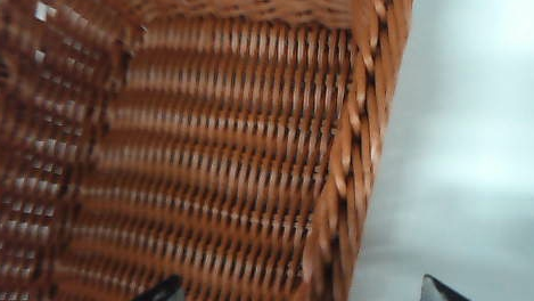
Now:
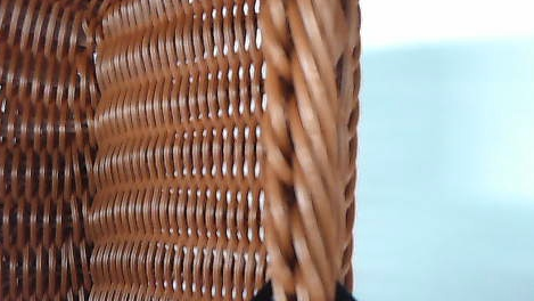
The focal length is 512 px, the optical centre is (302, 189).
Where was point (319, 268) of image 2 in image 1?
moved
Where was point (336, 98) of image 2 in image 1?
moved
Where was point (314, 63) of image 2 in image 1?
moved
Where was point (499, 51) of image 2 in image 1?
out of view
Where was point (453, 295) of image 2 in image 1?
[410, 214]
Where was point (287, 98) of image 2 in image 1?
moved
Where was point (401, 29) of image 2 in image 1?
out of view
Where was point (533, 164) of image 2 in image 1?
[520, 18]
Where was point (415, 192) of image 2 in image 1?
hidden
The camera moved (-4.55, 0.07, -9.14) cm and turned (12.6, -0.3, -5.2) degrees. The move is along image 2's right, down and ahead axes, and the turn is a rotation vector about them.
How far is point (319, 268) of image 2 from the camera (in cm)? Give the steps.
In image 1: it moved, so can't triangulate
Estimated depth ≈ 10.5 cm
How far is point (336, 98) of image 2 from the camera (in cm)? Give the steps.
In image 1: it moved, so can't triangulate
Estimated depth ≈ 10.8 cm
